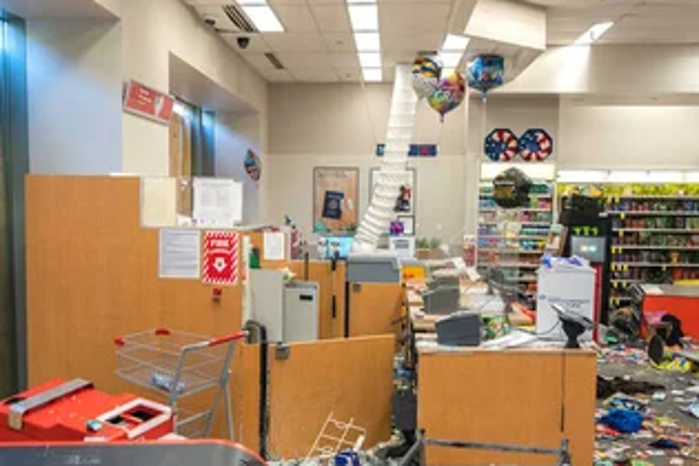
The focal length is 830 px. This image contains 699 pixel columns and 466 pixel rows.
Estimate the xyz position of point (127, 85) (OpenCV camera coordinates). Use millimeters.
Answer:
(-1608, -1059, 6052)

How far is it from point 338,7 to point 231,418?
479 cm

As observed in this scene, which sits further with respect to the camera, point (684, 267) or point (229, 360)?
point (684, 267)

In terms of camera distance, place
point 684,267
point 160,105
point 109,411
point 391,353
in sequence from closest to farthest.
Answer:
point 109,411 → point 391,353 → point 160,105 → point 684,267

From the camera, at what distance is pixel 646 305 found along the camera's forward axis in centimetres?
961

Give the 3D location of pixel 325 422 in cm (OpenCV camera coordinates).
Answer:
(-15, 118, 508)

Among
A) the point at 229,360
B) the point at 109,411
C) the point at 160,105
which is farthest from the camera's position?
the point at 160,105

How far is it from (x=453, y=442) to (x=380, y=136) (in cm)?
1007

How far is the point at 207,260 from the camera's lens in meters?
5.12

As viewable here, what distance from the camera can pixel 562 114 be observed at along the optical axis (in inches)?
534

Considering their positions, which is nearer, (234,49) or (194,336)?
(194,336)

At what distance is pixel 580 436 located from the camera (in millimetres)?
4573

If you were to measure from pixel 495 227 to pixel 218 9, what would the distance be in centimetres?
609

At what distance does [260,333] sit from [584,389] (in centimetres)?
191

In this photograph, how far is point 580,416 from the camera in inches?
181

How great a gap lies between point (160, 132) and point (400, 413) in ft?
10.5

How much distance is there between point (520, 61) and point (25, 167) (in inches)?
261

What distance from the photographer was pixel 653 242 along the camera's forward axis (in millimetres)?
13297

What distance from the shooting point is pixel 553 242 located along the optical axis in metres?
11.2

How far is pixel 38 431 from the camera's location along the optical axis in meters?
3.23

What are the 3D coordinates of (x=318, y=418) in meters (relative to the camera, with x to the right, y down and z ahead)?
(-0.19, 1.16, 5.08)

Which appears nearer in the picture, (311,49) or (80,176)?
(80,176)

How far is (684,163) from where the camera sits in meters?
14.3
